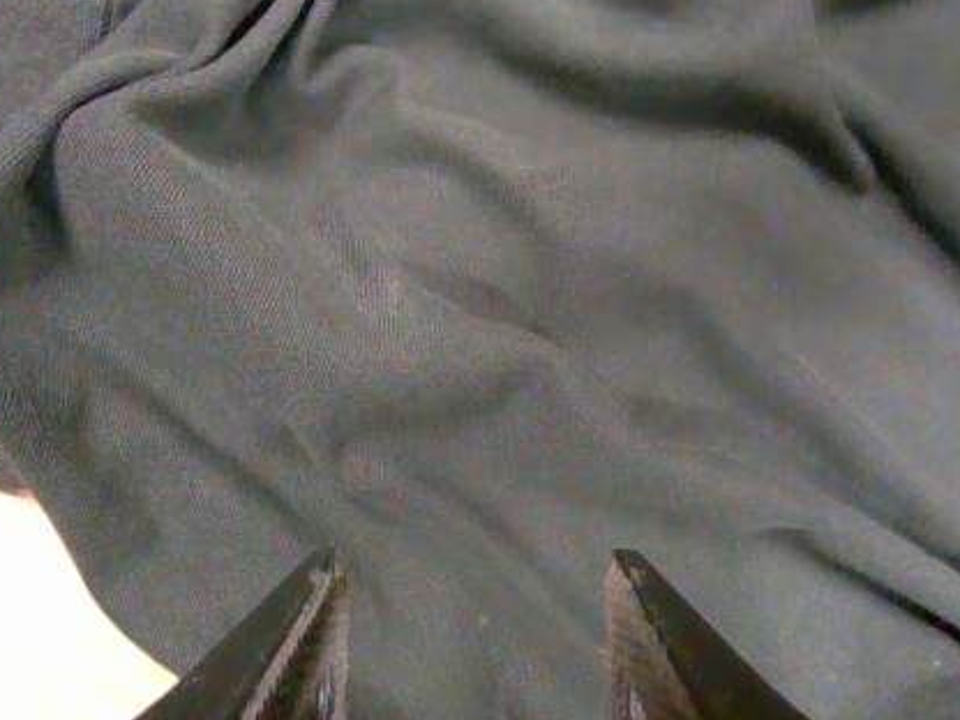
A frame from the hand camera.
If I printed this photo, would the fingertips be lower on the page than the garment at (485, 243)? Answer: Yes.
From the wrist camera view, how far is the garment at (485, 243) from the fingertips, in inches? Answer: 5.0 in.
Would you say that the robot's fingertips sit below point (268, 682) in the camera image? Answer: No.
